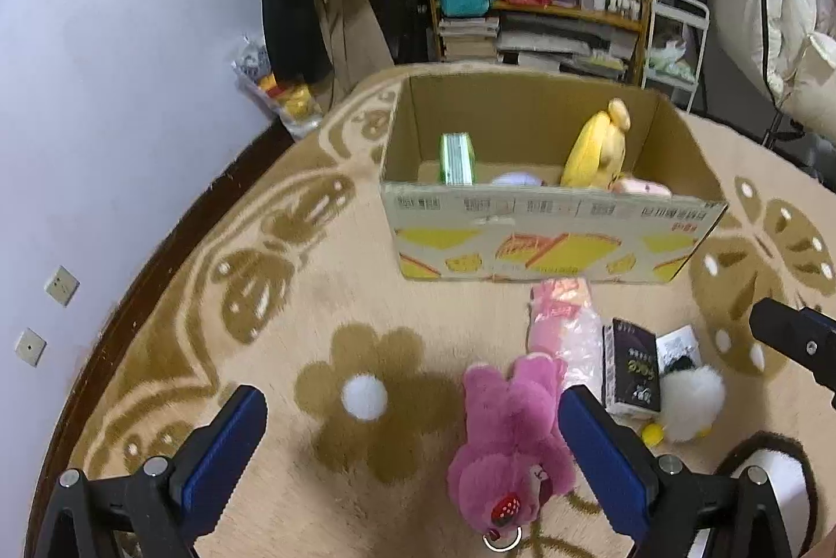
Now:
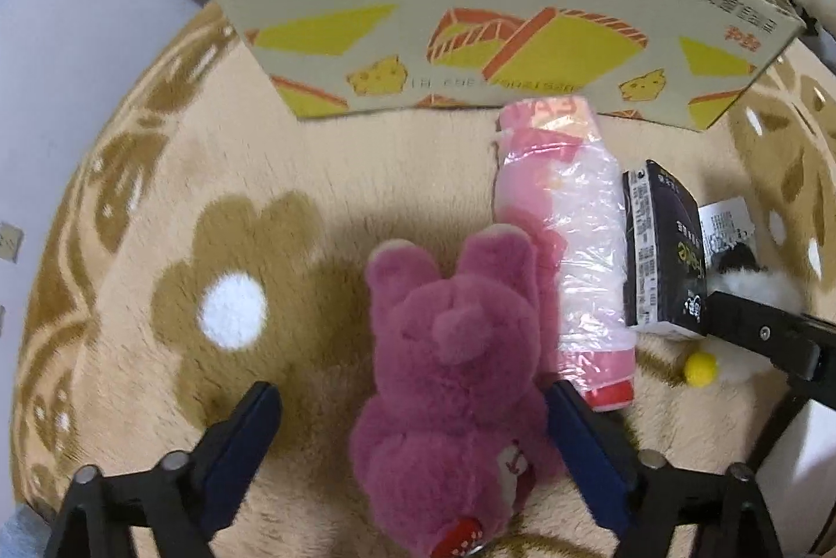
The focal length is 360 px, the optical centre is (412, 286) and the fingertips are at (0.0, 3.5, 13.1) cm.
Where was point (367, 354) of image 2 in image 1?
[454, 423]
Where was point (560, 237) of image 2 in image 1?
[564, 361]
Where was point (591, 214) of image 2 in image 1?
[582, 349]
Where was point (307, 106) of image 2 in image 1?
[415, 272]
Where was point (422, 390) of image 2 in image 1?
[493, 432]
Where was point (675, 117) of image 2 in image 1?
[645, 278]
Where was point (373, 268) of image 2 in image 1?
[466, 377]
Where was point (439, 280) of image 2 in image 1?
[504, 381]
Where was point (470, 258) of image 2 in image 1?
[517, 372]
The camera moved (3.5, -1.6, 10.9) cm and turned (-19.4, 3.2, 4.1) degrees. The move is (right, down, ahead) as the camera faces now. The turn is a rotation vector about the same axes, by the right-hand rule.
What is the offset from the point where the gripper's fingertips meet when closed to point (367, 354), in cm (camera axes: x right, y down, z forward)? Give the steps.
Same point in image 1: (454, 423)
Lens distortion: too large to triangulate
Depth ≈ 13.8 cm
Right of the camera = (x - centre x) * depth / focal length = (367 - 412) * 13.8 / 360 = -1.7 cm
Down from the camera = (y - centre y) * depth / focal length = (354 - 286) * 13.8 / 360 = 2.6 cm
Offset = (right, down, depth) - fingertips = (-1.7, 2.6, 13.8) - (0.0, 3.5, 13.1) = (-1.7, -0.9, 0.7) cm
Is that point where the fingertips would close? maybe
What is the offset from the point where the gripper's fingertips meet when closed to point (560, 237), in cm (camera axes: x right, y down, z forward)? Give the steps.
Same point in image 1: (564, 361)
Lens distortion: too large to triangulate
Depth ≈ 12.5 cm
Right of the camera ≈ 5.5 cm
Down from the camera ≈ -1.8 cm
Offset = (right, down, depth) - fingertips = (5.5, -1.8, 12.5) - (0.0, 3.5, 13.1) = (5.5, -5.3, -0.6) cm
Is that point where the fingertips would close? no
